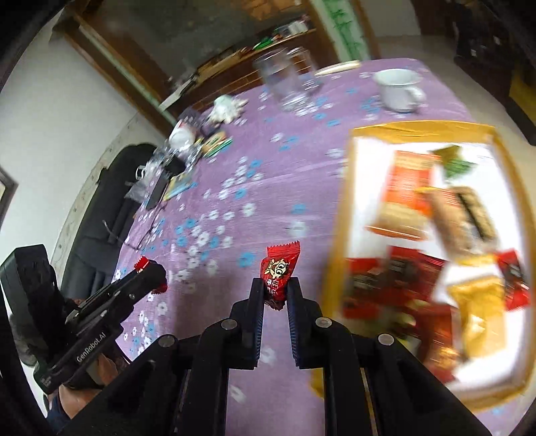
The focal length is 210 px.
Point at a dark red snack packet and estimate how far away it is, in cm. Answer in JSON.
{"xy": [278, 265], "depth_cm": 12.2}
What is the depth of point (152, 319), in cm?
31.2
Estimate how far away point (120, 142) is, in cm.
129.8
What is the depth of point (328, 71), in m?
0.439
